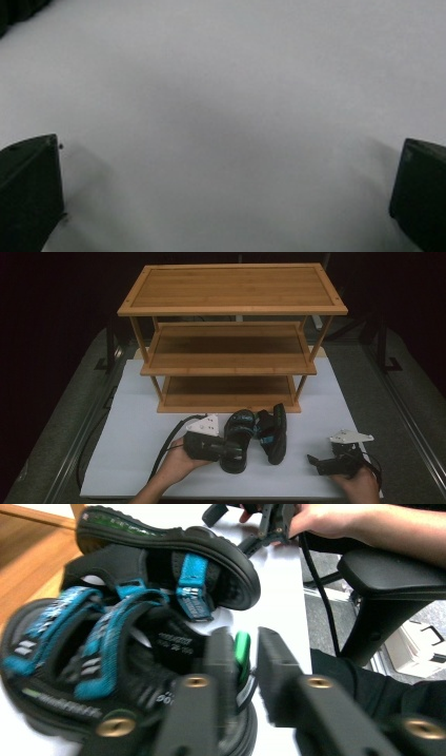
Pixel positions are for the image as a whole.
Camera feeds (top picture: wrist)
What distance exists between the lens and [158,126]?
4.41 inches

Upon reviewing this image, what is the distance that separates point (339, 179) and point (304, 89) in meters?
0.03

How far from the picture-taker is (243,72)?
0.405ft

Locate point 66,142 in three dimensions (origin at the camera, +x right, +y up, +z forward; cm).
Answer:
(-5.3, -0.6, 11.0)

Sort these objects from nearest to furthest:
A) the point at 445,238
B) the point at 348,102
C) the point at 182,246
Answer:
the point at 445,238 < the point at 182,246 < the point at 348,102

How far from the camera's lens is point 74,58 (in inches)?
4.90

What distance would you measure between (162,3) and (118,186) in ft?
0.25

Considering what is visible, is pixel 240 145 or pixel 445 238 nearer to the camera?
pixel 445 238

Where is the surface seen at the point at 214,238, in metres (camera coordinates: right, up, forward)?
(-0.003, -0.032, 0.098)

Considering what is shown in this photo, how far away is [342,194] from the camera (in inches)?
4.16

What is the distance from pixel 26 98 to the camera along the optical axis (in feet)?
0.38

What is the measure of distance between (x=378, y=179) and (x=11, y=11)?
150 mm

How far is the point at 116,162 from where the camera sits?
0.11 m

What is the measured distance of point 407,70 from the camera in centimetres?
12.7

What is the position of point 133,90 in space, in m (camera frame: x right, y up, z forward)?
(-0.032, 0.012, 0.118)

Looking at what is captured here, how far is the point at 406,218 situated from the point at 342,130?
35 mm

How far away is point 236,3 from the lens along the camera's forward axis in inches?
5.44

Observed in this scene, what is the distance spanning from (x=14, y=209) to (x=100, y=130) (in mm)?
51

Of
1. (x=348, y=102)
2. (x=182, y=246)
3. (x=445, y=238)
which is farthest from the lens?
(x=348, y=102)

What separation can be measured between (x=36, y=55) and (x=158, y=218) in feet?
0.26

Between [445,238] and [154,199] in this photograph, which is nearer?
[445,238]

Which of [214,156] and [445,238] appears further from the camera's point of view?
[214,156]

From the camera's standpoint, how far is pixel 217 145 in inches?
4.34
